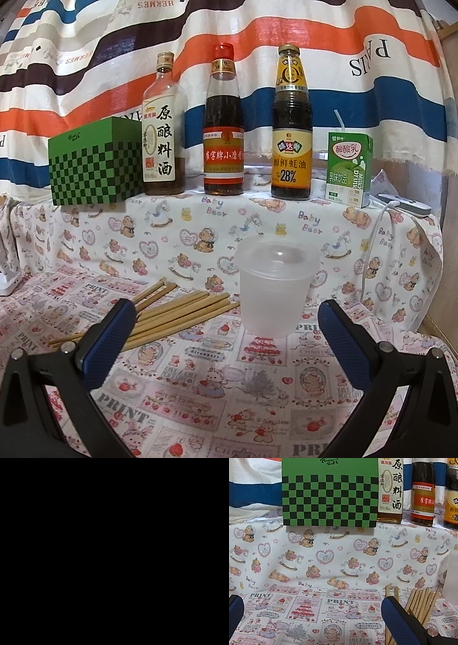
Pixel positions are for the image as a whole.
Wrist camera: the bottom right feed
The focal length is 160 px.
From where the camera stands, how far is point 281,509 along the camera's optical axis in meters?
0.363

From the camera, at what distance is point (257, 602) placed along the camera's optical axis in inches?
11.35

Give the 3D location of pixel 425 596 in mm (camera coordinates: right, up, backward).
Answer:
(188, -98, -324)

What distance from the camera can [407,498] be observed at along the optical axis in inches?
14.51

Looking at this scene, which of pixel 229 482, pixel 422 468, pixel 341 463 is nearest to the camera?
pixel 341 463

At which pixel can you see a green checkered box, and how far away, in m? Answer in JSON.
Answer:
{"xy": [329, 491], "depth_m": 0.266}

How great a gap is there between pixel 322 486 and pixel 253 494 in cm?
17.0

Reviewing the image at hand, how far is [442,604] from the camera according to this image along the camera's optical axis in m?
0.303

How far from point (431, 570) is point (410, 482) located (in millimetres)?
215

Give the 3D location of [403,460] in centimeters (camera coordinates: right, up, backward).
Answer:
(15.6, 21.3, -33.0)

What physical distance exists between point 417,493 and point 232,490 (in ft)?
1.394

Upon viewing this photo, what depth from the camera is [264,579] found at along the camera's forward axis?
12.80 inches

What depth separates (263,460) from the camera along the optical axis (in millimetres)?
285

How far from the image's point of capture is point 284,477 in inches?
9.86

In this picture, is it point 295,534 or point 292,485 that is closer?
point 292,485

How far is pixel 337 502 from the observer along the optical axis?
0.901 ft

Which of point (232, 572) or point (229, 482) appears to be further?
point (232, 572)

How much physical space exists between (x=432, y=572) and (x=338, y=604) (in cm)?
24.7
